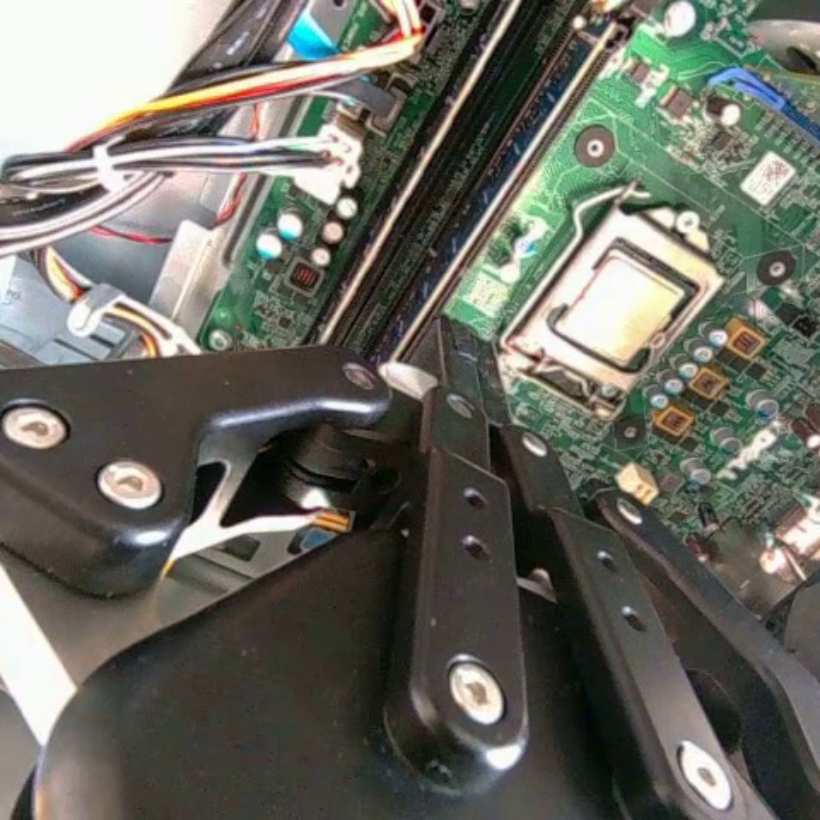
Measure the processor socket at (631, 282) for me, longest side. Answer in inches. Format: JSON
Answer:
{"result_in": 2.8}
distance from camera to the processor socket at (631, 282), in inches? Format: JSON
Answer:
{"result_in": 8.7}
